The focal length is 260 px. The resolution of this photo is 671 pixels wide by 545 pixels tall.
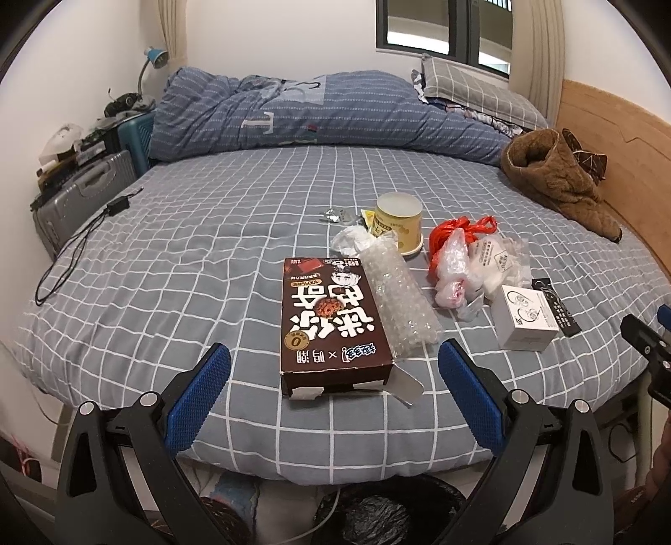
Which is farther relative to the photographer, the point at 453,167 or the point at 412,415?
the point at 453,167

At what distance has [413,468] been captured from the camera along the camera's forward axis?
0.613 ft

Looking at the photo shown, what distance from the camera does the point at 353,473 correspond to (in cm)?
18.4

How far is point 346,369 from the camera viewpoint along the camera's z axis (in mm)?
189

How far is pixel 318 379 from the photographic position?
0.188 m

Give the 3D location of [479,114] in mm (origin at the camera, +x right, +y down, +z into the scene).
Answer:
(604, -666, 783)

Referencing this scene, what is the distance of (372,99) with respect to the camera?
0.753 metres

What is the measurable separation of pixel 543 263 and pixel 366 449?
440 millimetres

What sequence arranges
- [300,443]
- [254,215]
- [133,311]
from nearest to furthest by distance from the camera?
[300,443]
[133,311]
[254,215]

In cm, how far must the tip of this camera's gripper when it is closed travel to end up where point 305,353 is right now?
7.5

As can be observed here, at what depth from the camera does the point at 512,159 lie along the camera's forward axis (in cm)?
62.3

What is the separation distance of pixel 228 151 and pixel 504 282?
985mm

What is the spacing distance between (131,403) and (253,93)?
1065 mm

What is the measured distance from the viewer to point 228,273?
1.098 ft

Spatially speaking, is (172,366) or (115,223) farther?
(115,223)

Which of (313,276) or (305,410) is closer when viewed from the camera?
(305,410)

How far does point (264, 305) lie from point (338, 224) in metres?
0.211

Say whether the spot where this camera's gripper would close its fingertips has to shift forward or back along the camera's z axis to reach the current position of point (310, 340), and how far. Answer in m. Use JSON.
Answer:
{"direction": "forward", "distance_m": 0.077}

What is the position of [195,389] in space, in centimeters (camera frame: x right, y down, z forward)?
(-4.9, 4.0, 7.6)

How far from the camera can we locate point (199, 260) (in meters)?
0.357

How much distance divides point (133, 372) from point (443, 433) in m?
0.332

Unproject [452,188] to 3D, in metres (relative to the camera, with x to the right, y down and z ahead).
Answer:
(0.322, -0.236, 0.614)

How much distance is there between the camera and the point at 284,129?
0.809 metres

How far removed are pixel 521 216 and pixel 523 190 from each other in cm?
23.0

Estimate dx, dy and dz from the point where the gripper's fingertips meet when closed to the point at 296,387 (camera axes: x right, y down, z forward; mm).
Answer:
(-29, 52, 57)

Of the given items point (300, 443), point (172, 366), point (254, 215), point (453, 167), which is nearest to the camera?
point (300, 443)

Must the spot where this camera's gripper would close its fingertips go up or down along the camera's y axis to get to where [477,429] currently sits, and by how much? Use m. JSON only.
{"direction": "down", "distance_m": 0.019}
